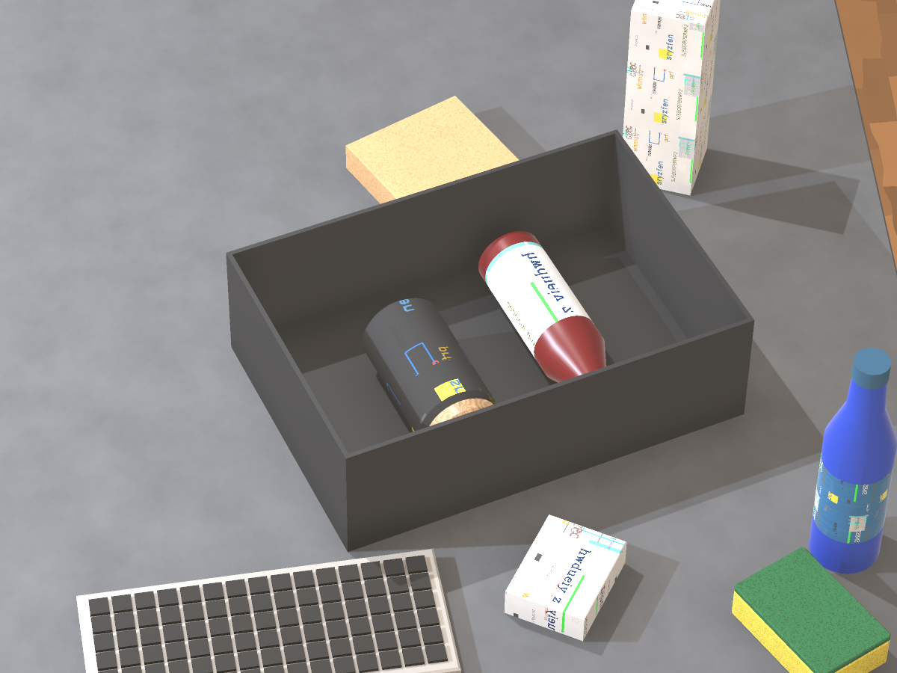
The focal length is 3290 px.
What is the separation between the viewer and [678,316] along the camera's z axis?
295.1cm

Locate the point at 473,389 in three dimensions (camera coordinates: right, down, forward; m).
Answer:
(0.021, 0.045, 2.806)

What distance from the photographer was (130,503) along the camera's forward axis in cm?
281.1

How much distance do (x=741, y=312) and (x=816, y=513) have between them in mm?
191

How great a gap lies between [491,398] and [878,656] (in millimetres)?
401

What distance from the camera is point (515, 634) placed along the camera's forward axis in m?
2.72

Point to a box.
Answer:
[670,87]

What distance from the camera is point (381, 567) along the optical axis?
274.8 cm

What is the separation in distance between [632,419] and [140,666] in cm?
47.8

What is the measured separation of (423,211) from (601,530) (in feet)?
1.11

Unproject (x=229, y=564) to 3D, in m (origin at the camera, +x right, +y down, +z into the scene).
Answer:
(-0.185, 0.192, 2.766)

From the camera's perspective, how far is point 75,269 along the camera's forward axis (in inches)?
118.19

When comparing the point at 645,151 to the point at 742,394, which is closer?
the point at 742,394

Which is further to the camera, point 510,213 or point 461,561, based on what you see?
point 510,213

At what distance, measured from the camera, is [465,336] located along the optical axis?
2.94 m

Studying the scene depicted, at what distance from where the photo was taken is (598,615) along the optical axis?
273.3 centimetres

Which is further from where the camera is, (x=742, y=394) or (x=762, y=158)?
(x=762, y=158)

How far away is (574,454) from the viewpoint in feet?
9.25
